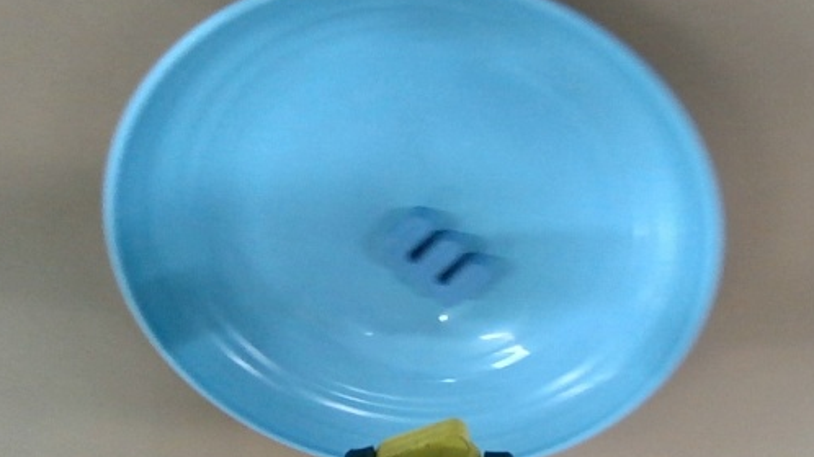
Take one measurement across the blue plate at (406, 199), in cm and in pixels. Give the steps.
Real size ~ 18.9 cm
Edge pixels: (105, 209), (721, 215)
Size in the image = sqrt((721 - 105)**2 + (215 - 209)**2) = 616 px
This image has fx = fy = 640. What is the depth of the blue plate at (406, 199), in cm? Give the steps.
Depth = focal length * real size / size in the image = 640 * 18.9 / 616 = 19.6 cm
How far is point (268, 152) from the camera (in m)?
0.21
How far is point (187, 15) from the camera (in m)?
0.19
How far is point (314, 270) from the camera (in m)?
0.23
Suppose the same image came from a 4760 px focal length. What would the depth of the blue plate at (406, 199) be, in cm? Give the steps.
Depth = focal length * real size / size in the image = 4760 * 18.9 / 616 = 146.0 cm
